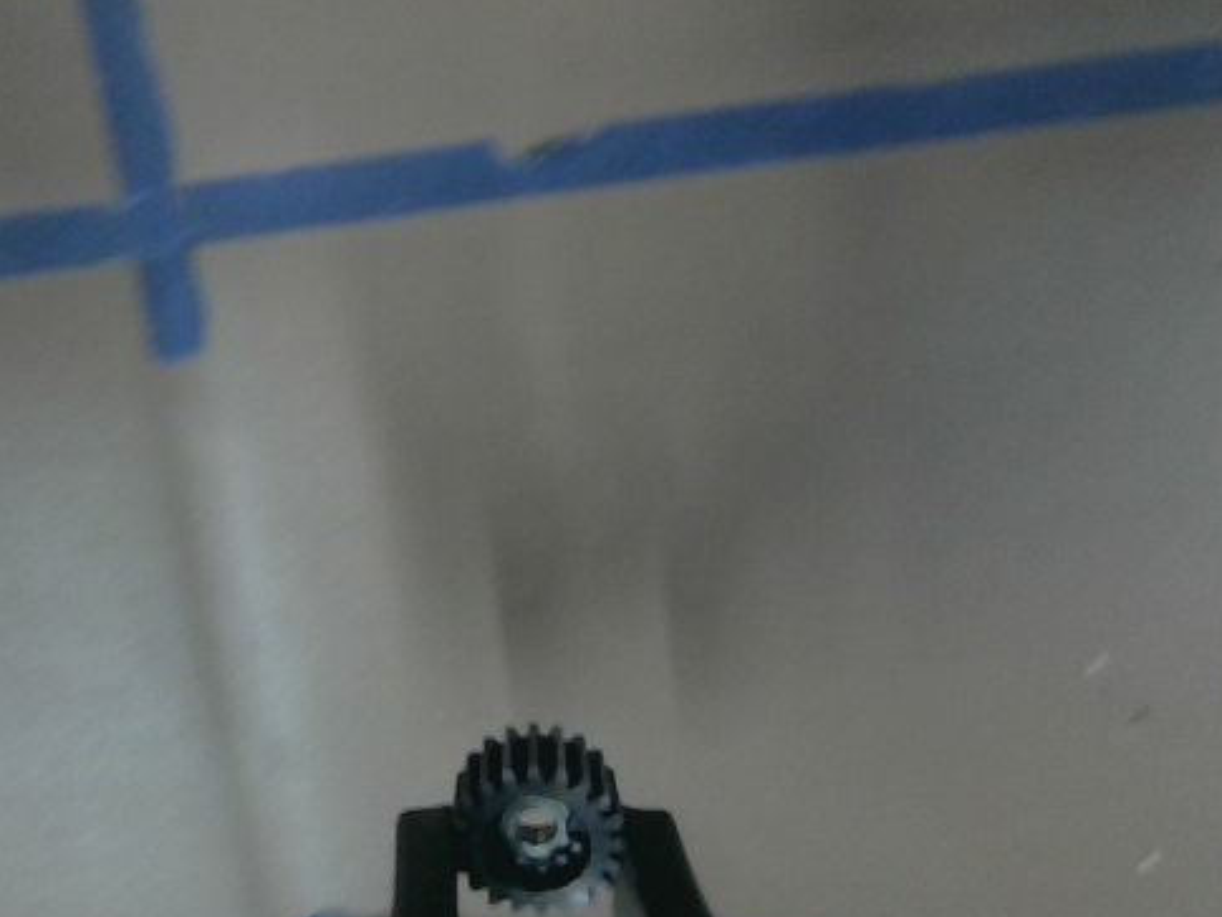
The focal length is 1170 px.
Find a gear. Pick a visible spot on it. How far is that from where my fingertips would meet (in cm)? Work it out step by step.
Where the fingertips would meet: at (533, 885), depth: about 16.0 cm
Gear: at (533, 802), depth: about 14.8 cm
Ahead = object depth - fingertip depth = 14.8 - 16.0 = -1.2 cm
Right of the fingertips: about -0.1 cm
Down from the fingertips: about -1.5 cm
Total distance = sqrt(ahead^2 + right^2 + down^2) = sqrt((-1.2)^2 + (-0.1)^2 + (-1.5)^2) = 1.9 cm
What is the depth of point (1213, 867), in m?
0.21
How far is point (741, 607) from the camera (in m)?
0.20
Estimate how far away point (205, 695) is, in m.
0.20
